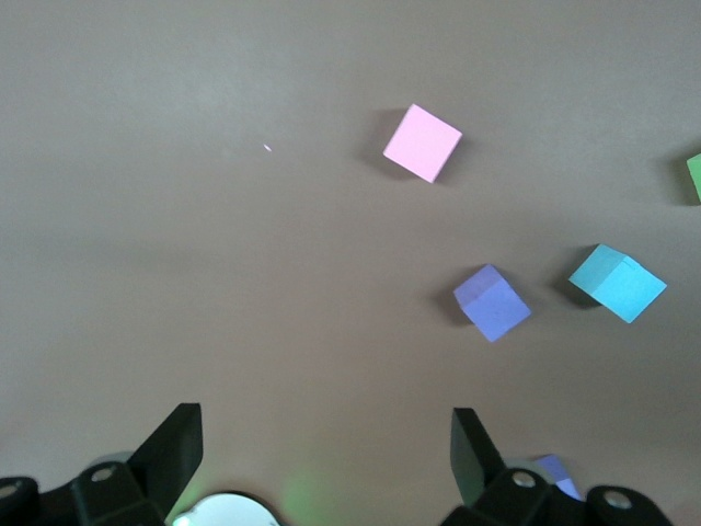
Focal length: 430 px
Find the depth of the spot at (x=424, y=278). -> About 551 mm
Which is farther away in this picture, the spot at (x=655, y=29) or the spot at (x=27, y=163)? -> The spot at (x=27, y=163)
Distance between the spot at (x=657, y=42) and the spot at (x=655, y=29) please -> About 14 mm
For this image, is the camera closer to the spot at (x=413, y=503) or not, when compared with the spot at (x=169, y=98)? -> No
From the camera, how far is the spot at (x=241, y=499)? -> About 659 mm
